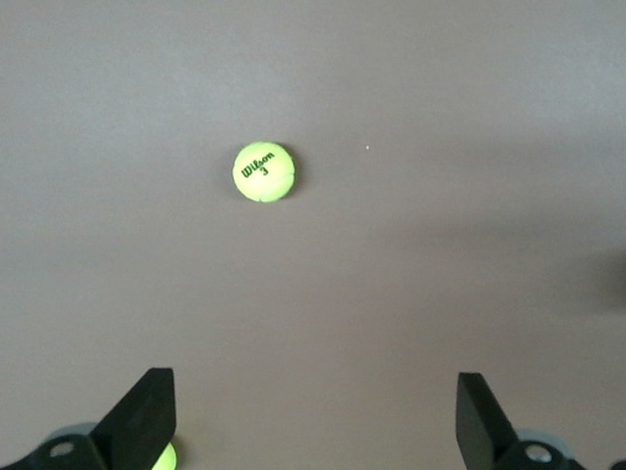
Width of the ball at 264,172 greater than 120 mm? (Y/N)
N.

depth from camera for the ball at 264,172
That's 52.3 cm.

